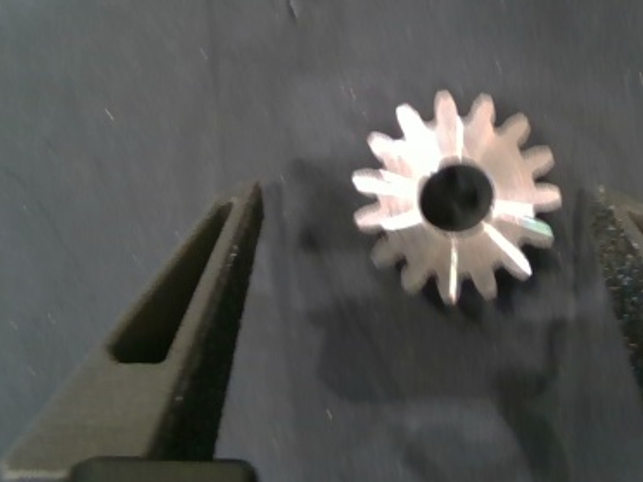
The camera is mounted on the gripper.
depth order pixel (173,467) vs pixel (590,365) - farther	pixel (590,365)
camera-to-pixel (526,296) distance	13.6 cm
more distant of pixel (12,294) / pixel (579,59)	pixel (12,294)
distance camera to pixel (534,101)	13.0 cm
